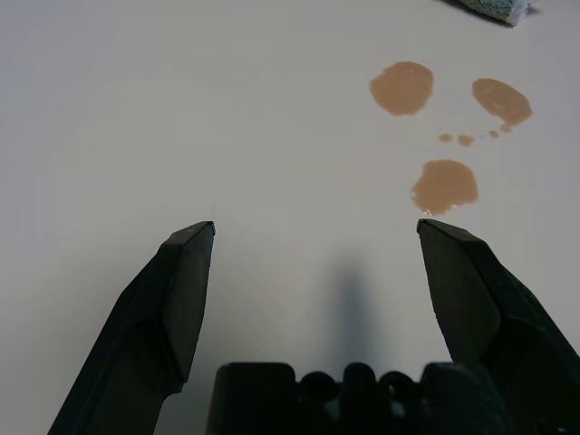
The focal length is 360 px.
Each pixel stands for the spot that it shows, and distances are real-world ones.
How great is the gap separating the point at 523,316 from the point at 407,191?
136mm

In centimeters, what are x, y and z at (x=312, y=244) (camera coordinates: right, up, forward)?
(1.1, -1.3, 17.9)

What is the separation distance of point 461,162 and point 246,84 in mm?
144

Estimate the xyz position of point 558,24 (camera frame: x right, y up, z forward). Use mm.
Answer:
(235, 171, 312)

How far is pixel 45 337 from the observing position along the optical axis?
146 mm

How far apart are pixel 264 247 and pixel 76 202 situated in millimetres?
95

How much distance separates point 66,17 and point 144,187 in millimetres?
156

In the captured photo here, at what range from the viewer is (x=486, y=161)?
0.723ft

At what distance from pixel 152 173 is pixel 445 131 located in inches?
7.09

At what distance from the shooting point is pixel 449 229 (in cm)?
10.5

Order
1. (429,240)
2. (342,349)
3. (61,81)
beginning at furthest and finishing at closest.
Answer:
(61,81)
(342,349)
(429,240)

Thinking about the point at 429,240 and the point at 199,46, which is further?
the point at 199,46

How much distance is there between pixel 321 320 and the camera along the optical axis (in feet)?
0.528

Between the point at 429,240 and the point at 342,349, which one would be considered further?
the point at 342,349

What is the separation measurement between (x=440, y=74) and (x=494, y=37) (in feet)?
0.254

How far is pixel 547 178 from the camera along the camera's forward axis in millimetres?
218

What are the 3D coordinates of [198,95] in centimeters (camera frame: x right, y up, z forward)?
(-5.6, 7.7, 22.2)

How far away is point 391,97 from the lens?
0.241 meters

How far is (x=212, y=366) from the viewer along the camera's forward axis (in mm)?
148

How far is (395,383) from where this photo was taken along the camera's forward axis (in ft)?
0.204

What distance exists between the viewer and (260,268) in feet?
0.558

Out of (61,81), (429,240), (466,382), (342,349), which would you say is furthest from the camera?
(61,81)

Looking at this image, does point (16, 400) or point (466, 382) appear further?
point (16, 400)
